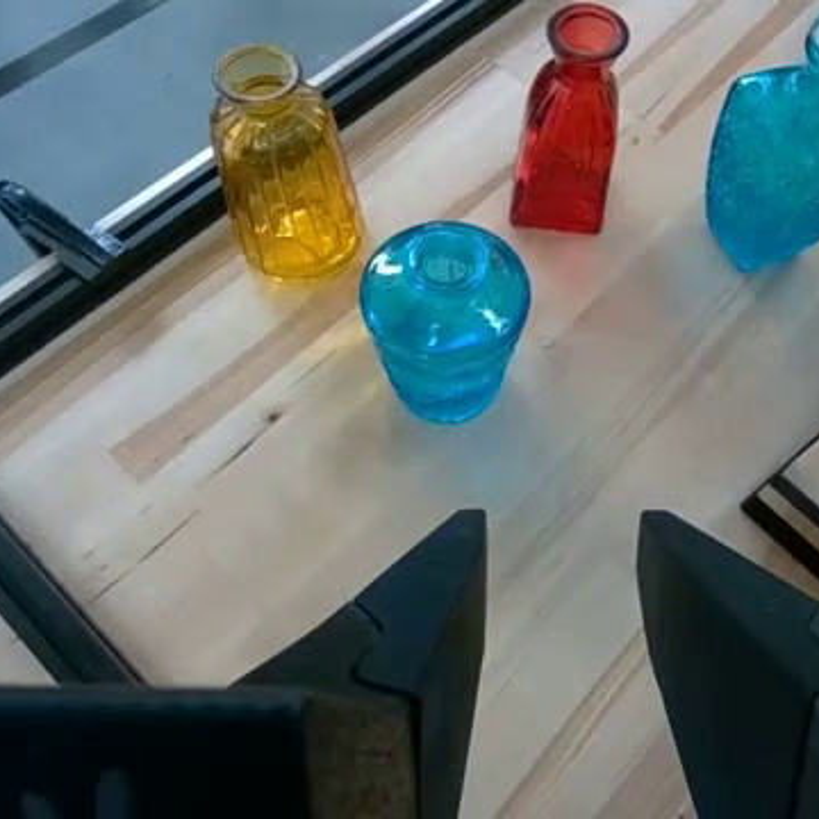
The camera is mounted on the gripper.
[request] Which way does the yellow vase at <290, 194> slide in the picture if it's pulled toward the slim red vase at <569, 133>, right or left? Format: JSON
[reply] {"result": "right"}
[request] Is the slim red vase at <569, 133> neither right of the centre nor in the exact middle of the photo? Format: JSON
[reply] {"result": "no"}
